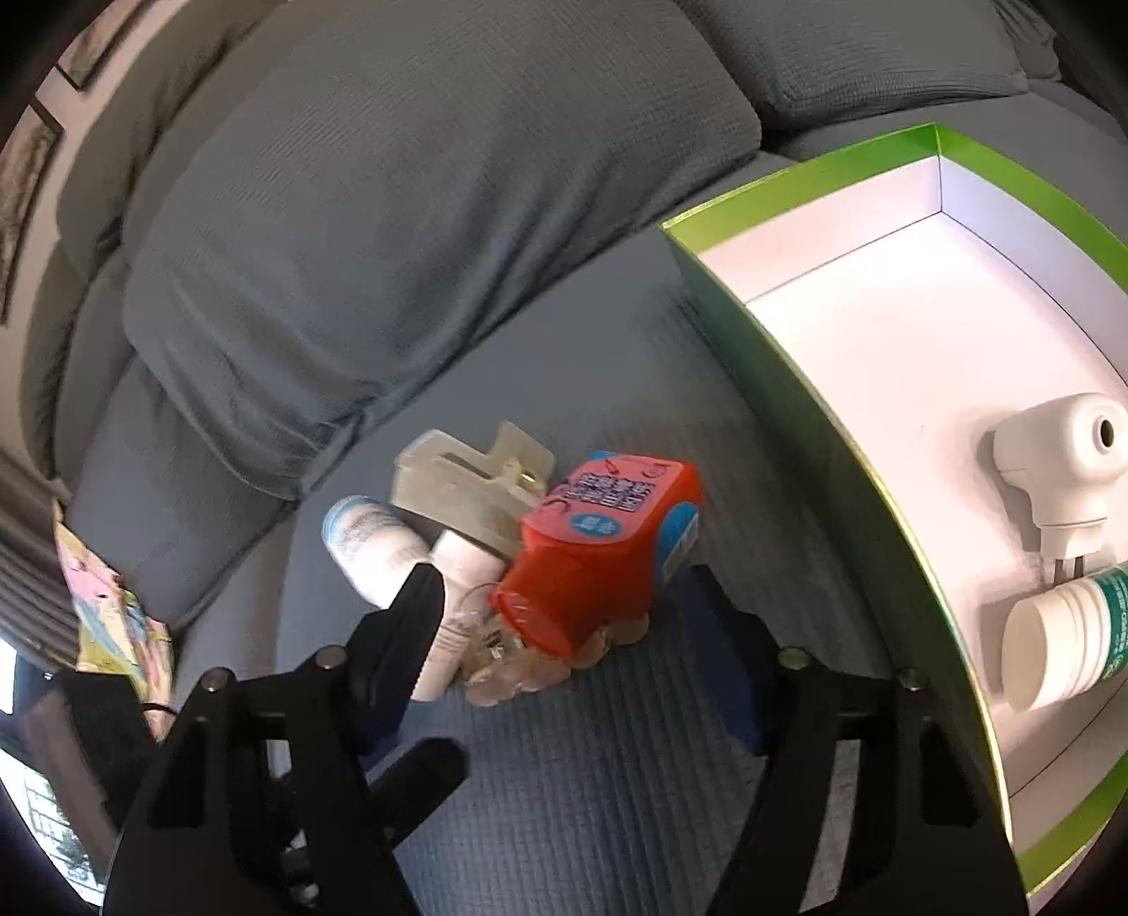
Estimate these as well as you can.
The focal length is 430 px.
Where would you grab the white jar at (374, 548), its right or left side, to pull it out toward the nearest side edge of the image?
left
With the camera held level facing north, which way from centre lies the white jar, west or east?
west
